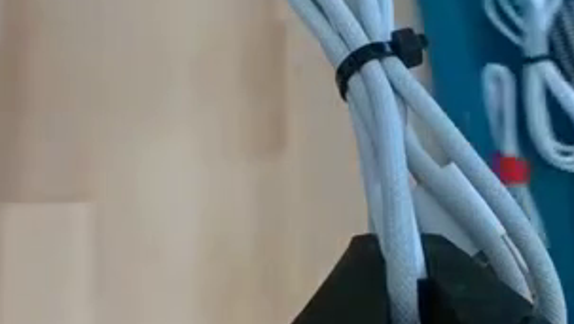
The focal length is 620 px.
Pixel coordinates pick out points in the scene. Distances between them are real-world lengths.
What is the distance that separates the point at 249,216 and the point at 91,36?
0.396 ft

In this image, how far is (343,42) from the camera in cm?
11.8

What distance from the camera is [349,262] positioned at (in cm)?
9.0

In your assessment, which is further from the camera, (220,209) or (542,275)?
(220,209)

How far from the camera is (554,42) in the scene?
32.7cm

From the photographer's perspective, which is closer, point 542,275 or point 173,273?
point 542,275

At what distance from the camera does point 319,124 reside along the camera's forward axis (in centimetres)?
32.2

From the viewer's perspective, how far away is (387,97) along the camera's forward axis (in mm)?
109

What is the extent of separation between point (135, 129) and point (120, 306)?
0.086 meters

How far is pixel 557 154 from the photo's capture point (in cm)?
32.1

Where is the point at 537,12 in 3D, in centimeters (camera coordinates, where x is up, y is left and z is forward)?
(8.0, -13.4, 31.5)

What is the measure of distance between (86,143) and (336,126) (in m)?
0.125

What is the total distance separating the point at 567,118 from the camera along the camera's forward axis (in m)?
0.328

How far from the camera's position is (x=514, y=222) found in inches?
4.41

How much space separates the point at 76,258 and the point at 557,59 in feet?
0.895

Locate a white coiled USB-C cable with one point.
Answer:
(377, 93)

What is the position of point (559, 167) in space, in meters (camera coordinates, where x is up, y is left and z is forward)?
(-0.003, -0.150, 0.322)

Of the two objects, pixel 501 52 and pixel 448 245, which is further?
pixel 501 52
